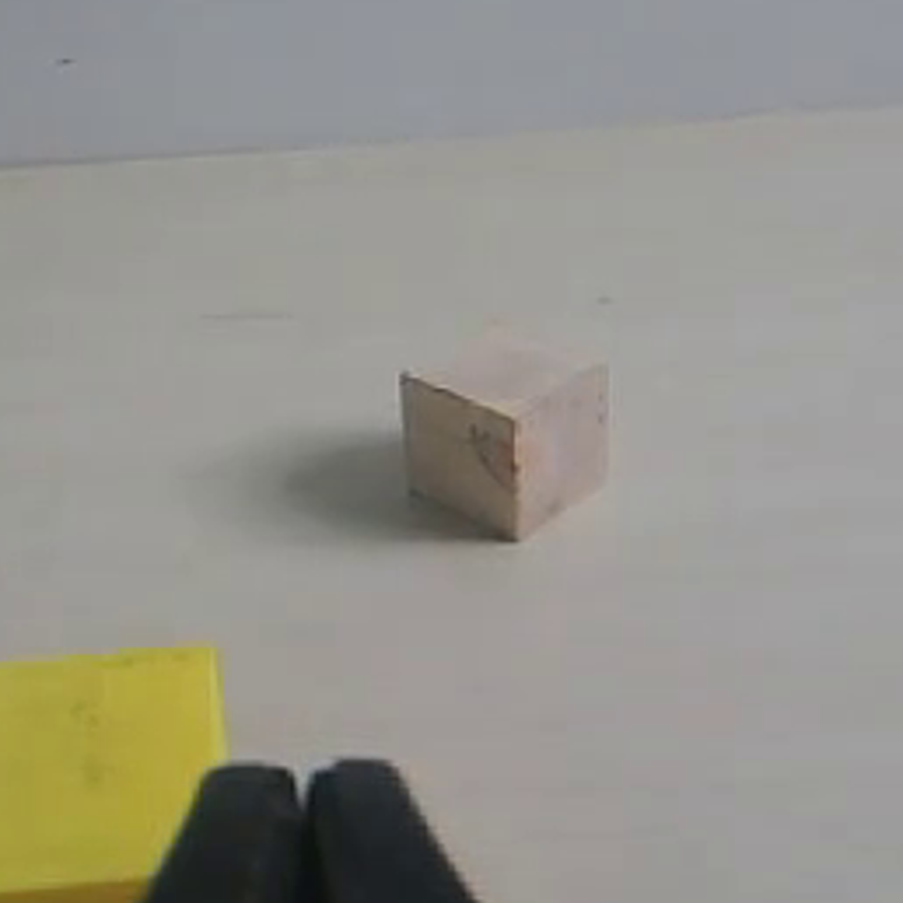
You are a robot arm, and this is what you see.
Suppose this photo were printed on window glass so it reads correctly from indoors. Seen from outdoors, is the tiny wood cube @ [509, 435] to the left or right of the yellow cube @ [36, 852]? Left.
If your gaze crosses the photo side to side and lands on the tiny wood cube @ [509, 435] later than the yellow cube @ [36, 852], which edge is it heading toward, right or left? Right.
